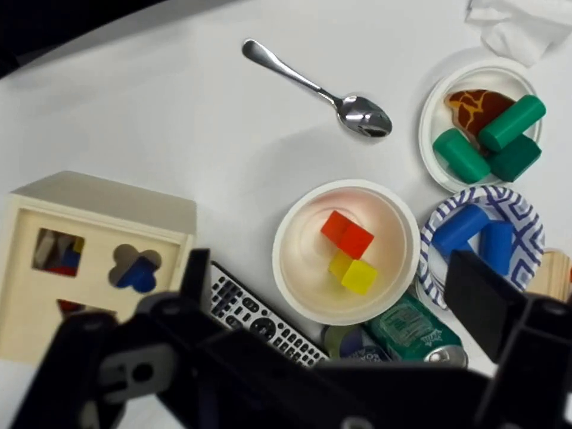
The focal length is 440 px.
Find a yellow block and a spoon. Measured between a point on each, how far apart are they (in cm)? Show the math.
Yellow block: at (358, 276), depth ≈ 43.6 cm
Spoon: at (364, 115), depth ≈ 45.4 cm
Gap across the image ≈ 16.6 cm
Depth gap = 45.4 - 43.6 = 1.8 cm
Straight-line distance = √(gap across the image² + depth gap²) = √(16.6² + 1.8²) = 16.7 cm
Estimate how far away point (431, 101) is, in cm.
46.2
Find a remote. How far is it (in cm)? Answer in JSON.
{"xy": [271, 324], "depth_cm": 49.4}
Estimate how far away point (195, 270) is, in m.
0.137
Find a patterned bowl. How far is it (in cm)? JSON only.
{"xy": [534, 229], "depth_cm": 47.6}
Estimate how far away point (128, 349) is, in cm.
11.0
